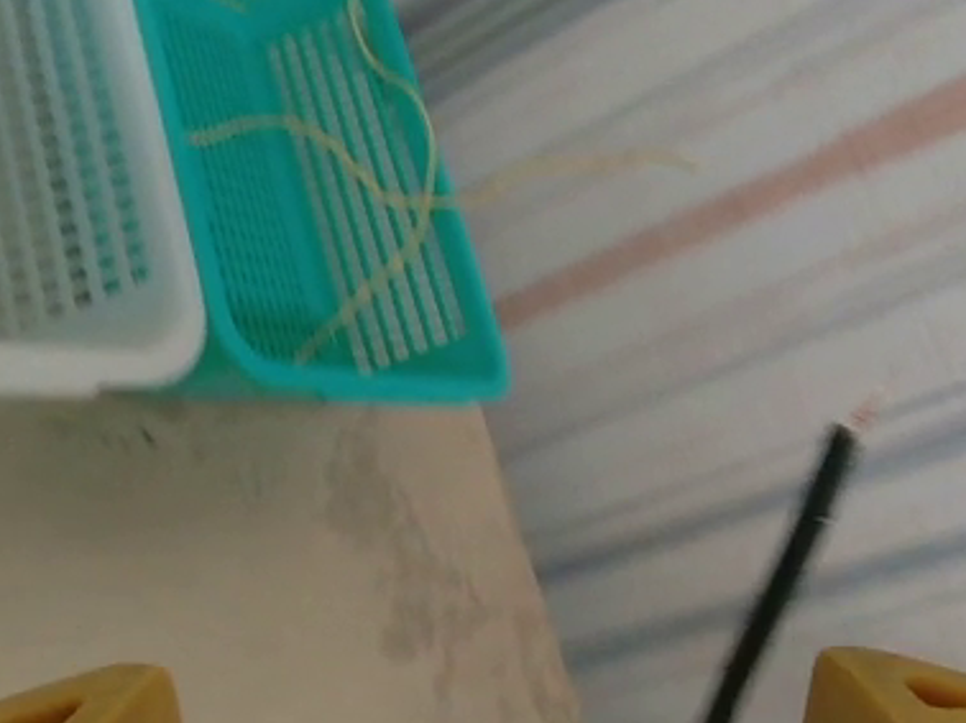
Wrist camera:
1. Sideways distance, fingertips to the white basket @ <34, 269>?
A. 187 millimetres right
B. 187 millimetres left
B
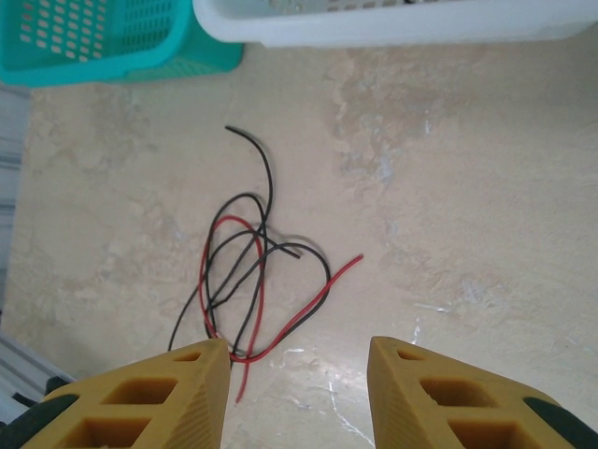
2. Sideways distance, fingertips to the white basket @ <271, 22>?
17 millimetres left
